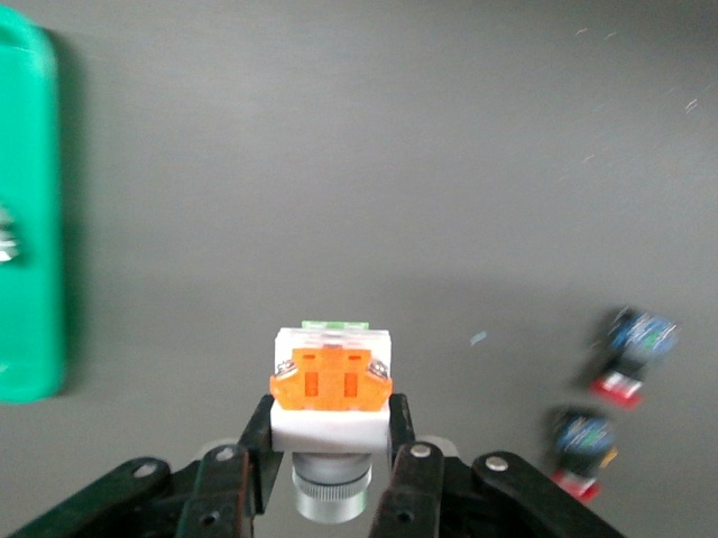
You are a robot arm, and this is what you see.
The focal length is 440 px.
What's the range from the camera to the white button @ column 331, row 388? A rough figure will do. approximately 134 mm
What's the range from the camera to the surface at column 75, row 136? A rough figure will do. approximately 365 mm
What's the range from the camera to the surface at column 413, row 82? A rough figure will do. approximately 345 mm
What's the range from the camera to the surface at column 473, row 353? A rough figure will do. approximately 394 mm
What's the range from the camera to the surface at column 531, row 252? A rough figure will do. approximately 371 mm
